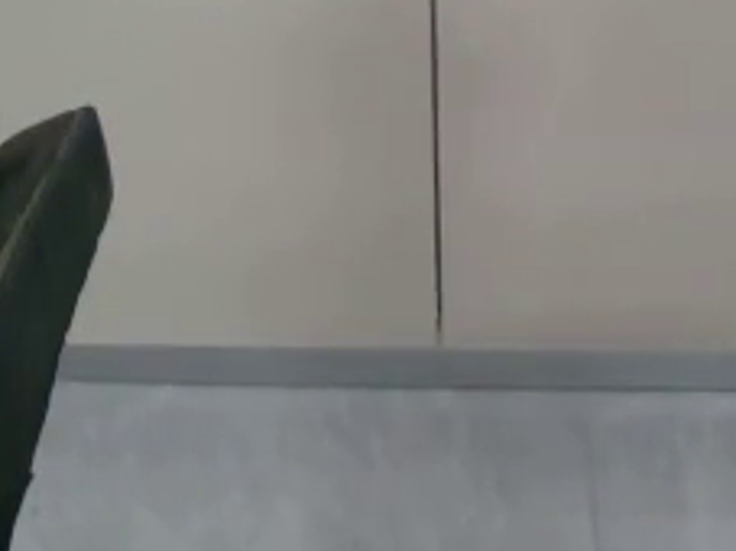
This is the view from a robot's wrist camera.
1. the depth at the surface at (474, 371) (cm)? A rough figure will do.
92 cm
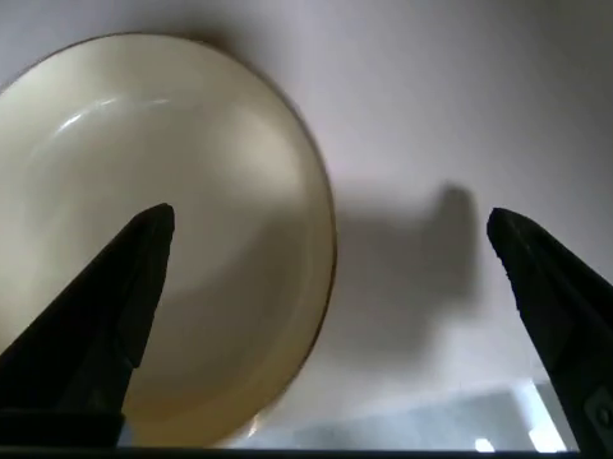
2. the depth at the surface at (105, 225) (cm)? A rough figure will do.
18 cm
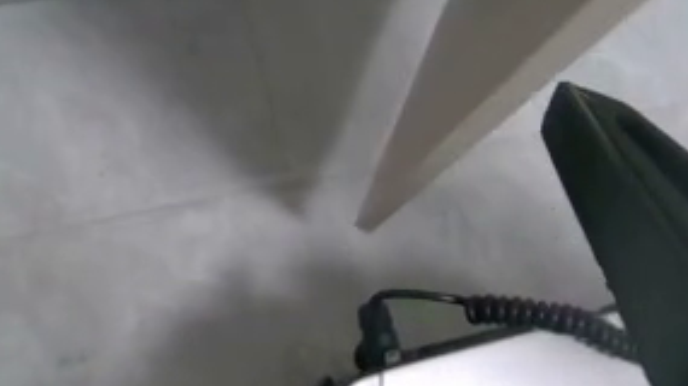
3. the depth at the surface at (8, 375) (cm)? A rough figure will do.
73 cm
